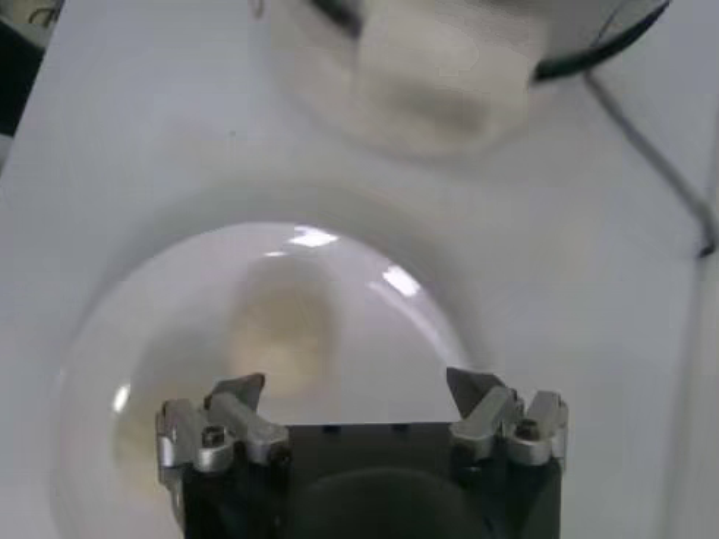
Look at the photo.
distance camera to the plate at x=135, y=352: 0.351 m
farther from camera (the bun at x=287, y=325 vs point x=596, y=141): Point x=596, y=141
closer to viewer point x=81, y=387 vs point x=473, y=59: Point x=473, y=59
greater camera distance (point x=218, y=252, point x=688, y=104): Point x=688, y=104
